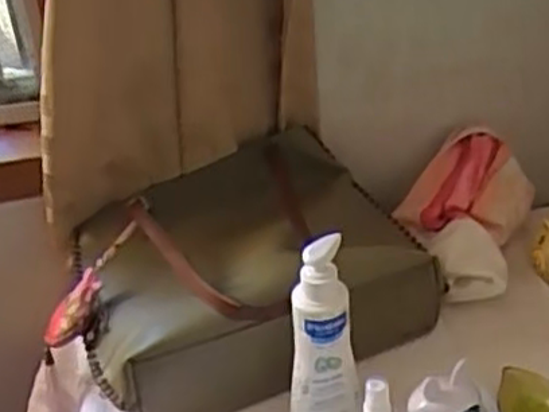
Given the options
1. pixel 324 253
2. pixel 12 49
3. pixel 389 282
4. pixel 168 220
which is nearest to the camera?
pixel 324 253

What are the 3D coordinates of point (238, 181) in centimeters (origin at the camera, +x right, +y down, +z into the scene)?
(-3.8, -2.8, 97.1)

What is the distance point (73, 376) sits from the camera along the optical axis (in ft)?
2.971

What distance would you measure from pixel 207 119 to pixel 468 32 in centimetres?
33.3

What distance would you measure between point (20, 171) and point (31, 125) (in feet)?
0.173

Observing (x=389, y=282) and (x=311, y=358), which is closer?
(x=311, y=358)

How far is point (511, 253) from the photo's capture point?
0.985 metres

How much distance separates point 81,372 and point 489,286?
426 mm

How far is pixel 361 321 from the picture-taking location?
881 mm

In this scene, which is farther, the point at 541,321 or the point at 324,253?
the point at 541,321

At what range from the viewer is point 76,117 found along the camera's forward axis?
0.918 m

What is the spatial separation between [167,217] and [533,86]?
51.3 cm

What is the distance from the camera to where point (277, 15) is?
89.0 centimetres

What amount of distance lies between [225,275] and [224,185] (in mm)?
136

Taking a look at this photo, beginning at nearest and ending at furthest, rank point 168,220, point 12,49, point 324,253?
point 324,253 < point 168,220 < point 12,49

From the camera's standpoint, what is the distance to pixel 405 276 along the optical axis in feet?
2.803

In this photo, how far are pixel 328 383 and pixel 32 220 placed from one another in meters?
0.409

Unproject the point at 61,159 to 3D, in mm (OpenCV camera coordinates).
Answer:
(-221, -49, 947)

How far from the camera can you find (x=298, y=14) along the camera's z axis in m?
0.868

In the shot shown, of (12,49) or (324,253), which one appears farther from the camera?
(12,49)

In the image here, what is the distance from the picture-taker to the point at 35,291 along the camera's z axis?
3.374ft

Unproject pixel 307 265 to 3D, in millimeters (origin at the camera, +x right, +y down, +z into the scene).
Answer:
(27, 49, 706)

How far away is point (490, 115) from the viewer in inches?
47.23
